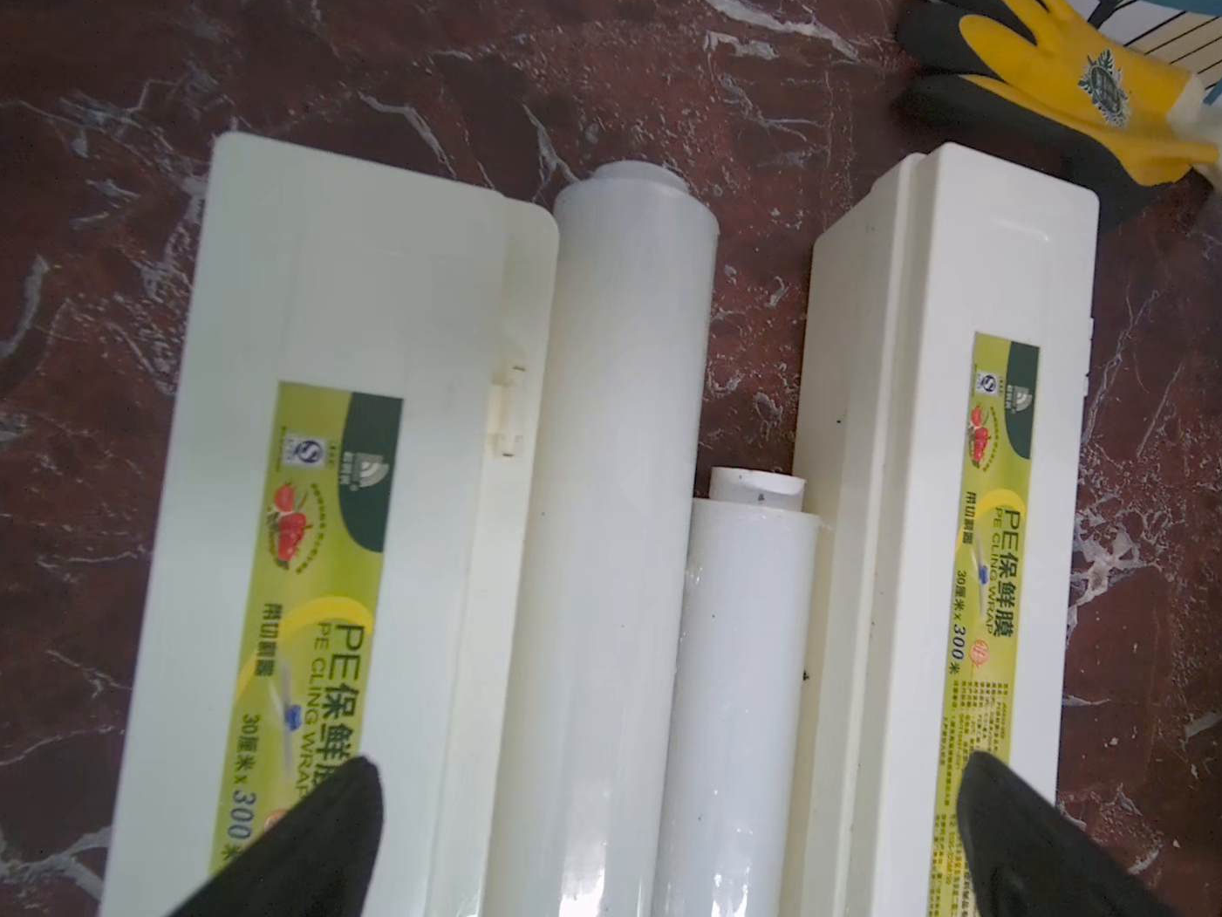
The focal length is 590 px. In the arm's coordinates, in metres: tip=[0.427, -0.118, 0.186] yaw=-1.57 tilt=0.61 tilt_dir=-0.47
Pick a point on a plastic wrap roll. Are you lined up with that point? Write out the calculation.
Plastic wrap roll: pixel (584, 749)
Going straight down, the gripper lands at: (568, 629)
Error right in the image ≈ 0.006 m
Error up in the image ≈ -0.038 m
Image right, in the arm's axes = (cos(yaw), sin(yaw)) = (cos(-1.57), sin(-1.57)) = (0.001, -1.000)
Image up, in the arm's axes = (-sin(yaw), cos(yaw)) = (1.000, 0.001)
Move = error right × image right + error up × image up = 0.006 × (0.001, -1.000) + (-0.038) × (1.000, 0.001) = (-0.038, -0.006) m
Target = tip + move = (0.427, -0.118) + (-0.038, -0.006) = (0.389, -0.124) m
Length of the move = √((-0.038)² + (-0.006)²) = 0.038 m
Lined up (within 0.02 m)? 0.038 ≥ 0.02, so no
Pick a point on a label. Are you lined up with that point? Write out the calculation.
Label: pixel (311, 607)
Going straight down, the gripper lands at: (568, 629)
Error right in the image ≈ -0.070 m
Error up in the image ≈ 0.016 m
Image right, in the arm's axes = (cos(yaw), sin(yaw)) = (cos(-1.57), sin(-1.57)) = (0.001, -1.000)
Image up, in the arm's axes = (-sin(yaw), cos(yaw)) = (1.000, 0.001)
Move = error right × image right + error up × image up = -0.070 × (0.001, -1.000) + 0.016 × (1.000, 0.001) = (0.016, 0.070) m
Target = tip + move = (0.427, -0.118) + (0.016, 0.070) = (0.443, -0.048) m
Length of the move = √(0.016² + 0.070²) = 0.072 m
Lined up (within 0.02 m)? 0.072 ≥ 0.02, so no
